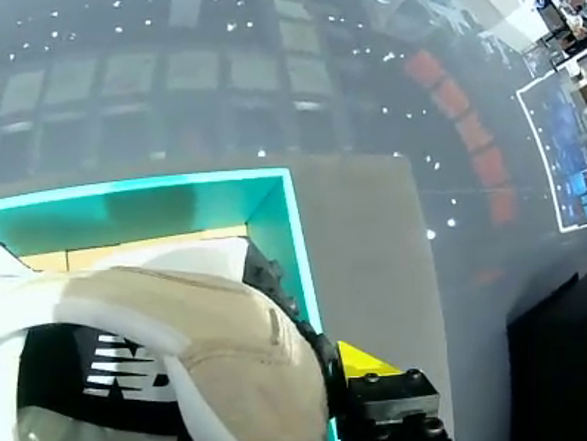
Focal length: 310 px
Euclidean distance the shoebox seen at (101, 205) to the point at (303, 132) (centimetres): 29.4
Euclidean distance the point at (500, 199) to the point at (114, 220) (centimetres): 70.4
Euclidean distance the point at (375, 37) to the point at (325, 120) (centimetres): 27.9
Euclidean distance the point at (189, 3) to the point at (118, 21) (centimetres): 12.3
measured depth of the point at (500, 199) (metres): 0.584
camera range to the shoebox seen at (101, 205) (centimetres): 20.3
